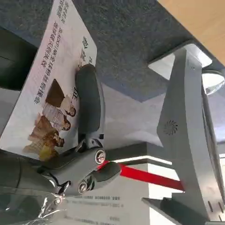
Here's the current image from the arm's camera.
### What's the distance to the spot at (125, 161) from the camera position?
Estimated at 3.00 metres.

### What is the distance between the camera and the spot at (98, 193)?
It's roughly 2.77 metres from the lens.

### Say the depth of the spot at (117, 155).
3.11 metres.

